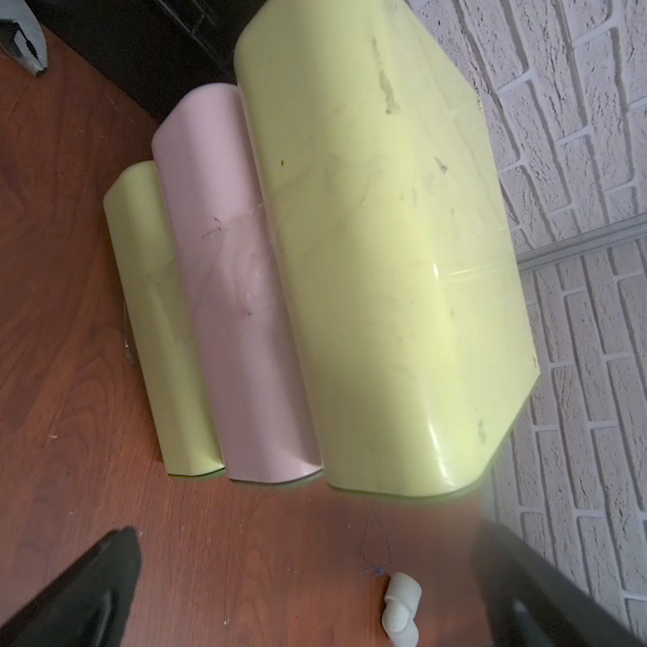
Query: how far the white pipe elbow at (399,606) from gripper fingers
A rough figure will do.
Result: approximately 16 inches
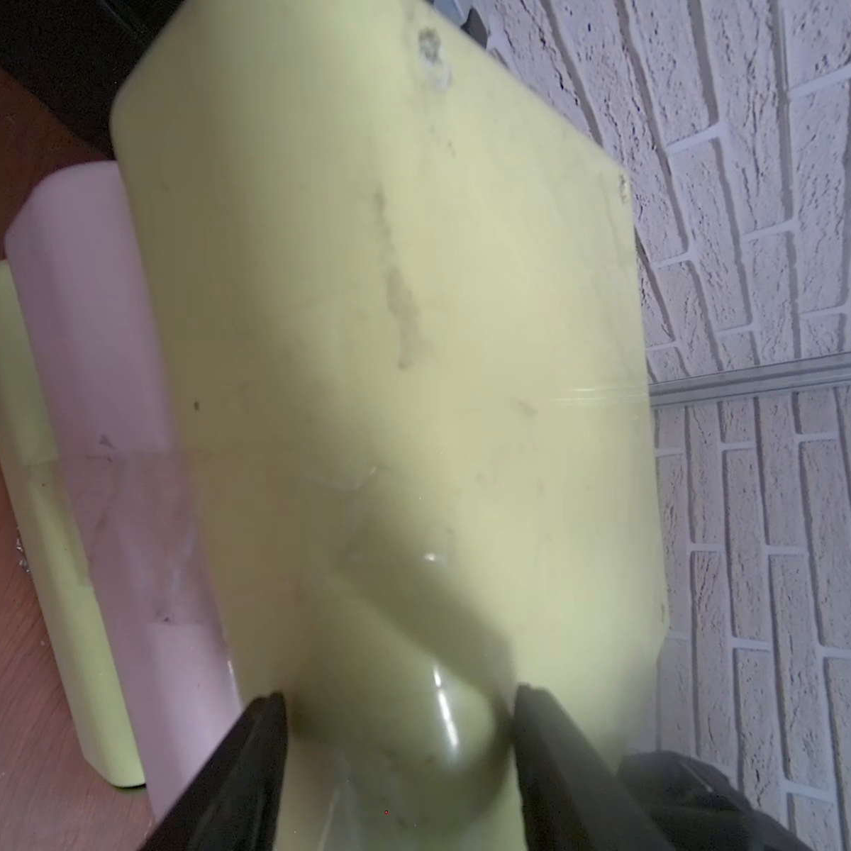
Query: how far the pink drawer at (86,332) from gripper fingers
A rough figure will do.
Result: approximately 5 inches
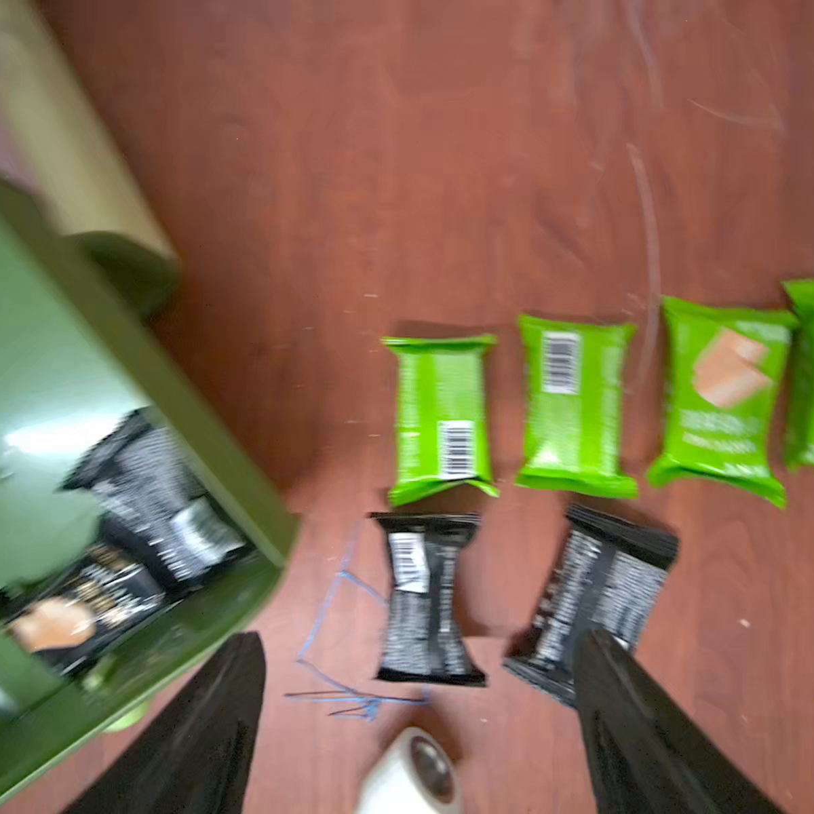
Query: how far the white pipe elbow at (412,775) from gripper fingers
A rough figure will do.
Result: approximately 6 inches
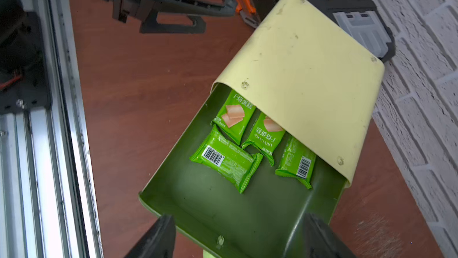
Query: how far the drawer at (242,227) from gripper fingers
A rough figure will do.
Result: approximately 7 inches
